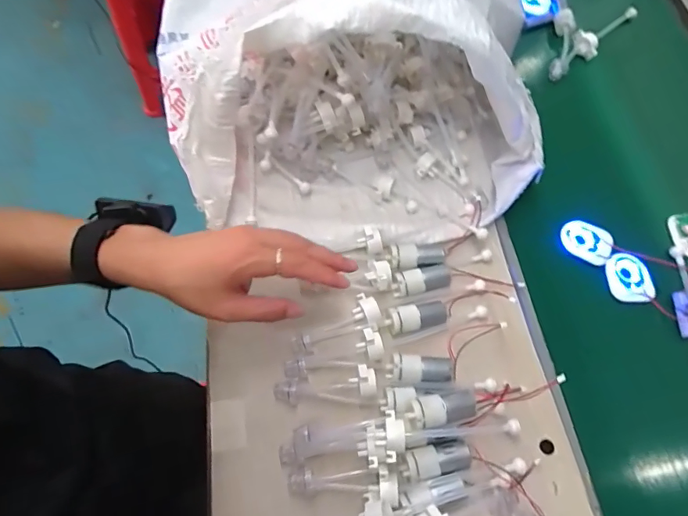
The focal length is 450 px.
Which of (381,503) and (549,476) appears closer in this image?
(381,503)

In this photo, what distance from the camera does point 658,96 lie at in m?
0.751

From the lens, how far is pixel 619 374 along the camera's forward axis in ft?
1.728

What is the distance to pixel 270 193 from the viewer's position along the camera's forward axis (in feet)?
1.752

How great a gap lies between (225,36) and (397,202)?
254 millimetres

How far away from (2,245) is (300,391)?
28.7cm

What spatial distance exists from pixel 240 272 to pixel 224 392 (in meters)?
0.153

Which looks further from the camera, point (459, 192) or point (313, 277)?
point (459, 192)

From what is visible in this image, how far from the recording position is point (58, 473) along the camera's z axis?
1.449 feet

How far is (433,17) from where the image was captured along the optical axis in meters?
0.374

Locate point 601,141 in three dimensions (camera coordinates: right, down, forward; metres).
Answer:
(0.471, -0.214, 0.814)

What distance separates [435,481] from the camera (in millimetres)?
386

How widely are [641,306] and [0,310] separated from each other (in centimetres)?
158.5

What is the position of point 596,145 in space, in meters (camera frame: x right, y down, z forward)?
(0.466, -0.207, 0.820)

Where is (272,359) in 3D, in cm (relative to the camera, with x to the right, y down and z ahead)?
(-7.2, 10.1, 44.5)

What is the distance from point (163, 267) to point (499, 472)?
0.337 meters

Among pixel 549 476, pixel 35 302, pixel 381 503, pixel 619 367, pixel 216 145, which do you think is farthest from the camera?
pixel 35 302

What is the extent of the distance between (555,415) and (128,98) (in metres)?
1.976

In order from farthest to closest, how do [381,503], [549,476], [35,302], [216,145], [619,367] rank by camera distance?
[35,302] > [619,367] > [216,145] > [549,476] > [381,503]

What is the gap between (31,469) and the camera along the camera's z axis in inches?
16.88

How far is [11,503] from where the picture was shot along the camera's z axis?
0.407 m

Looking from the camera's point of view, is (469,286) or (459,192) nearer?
(469,286)

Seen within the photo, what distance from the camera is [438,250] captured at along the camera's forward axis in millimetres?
490
